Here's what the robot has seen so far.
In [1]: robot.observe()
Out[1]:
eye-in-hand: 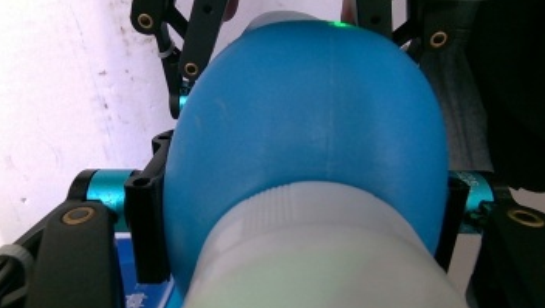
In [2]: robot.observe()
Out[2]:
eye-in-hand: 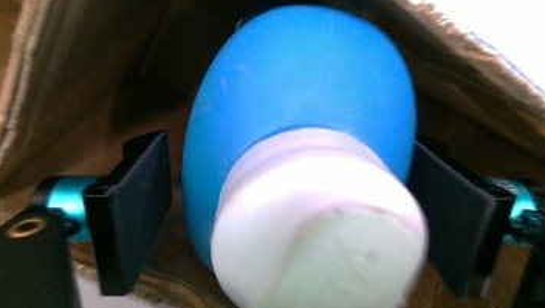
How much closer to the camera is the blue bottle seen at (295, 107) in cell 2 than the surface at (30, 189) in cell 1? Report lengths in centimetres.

27.1

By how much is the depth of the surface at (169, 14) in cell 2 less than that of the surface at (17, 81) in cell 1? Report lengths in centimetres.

9.1

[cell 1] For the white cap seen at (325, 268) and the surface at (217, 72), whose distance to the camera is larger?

surface at (217, 72)

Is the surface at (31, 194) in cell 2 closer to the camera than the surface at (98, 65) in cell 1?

Yes

